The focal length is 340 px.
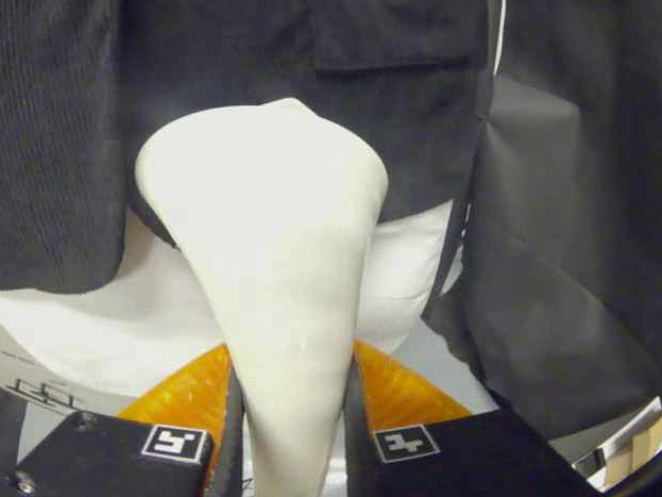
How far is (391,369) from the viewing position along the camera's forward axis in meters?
0.123

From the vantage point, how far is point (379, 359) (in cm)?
13.2

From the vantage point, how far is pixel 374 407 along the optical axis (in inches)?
3.90

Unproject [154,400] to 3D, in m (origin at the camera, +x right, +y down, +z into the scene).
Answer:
(-0.055, 0.060, 0.091)

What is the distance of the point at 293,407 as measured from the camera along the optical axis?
0.106 meters

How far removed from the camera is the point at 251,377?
11.2cm

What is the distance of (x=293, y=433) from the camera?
0.104 metres

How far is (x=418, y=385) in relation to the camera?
0.111 meters

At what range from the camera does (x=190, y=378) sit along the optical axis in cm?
10.9

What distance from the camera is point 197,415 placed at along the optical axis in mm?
88
